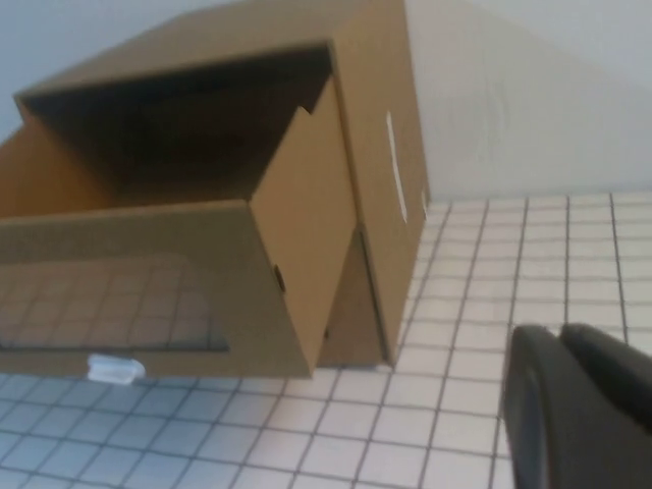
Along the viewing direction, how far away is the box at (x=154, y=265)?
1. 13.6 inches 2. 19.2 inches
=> 1
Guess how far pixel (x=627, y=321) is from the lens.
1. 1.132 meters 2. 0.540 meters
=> 2
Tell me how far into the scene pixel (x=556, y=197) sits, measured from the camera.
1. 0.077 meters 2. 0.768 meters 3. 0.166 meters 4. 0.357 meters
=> 2
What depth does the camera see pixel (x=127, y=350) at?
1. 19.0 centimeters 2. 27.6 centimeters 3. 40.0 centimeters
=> 3
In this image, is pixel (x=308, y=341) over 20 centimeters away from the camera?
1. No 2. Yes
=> 2
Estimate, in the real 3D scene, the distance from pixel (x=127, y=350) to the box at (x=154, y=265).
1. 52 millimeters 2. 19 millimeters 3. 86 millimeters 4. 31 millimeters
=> 3
